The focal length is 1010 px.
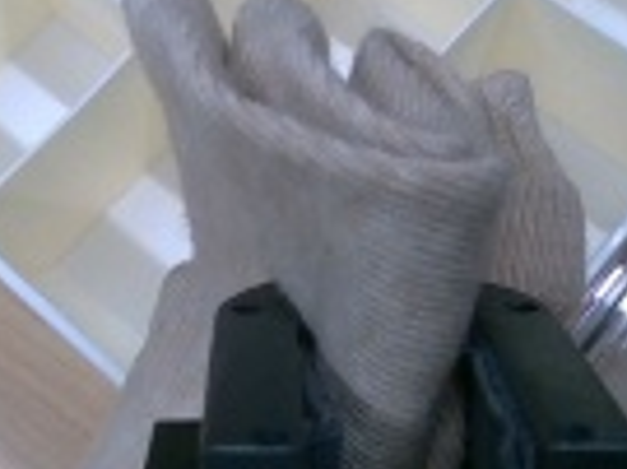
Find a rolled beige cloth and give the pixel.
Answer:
(355, 155)

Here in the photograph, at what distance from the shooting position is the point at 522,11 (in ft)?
0.810

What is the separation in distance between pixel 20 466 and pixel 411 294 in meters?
0.199

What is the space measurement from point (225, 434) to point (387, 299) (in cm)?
2.1

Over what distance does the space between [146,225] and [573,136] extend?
0.117m

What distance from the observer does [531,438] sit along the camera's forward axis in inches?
2.88

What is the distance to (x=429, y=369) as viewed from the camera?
3.44 inches

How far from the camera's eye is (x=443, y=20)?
0.915 ft

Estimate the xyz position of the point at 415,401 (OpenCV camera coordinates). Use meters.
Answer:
(0.009, 0.015, 0.088)

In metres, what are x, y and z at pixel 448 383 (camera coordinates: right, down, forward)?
(0.012, 0.013, 0.091)

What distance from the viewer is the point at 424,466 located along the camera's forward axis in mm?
91

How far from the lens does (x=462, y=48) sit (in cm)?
24.2

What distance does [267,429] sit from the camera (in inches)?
2.87

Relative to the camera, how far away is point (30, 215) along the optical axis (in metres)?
0.248

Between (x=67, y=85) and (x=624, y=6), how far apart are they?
159mm
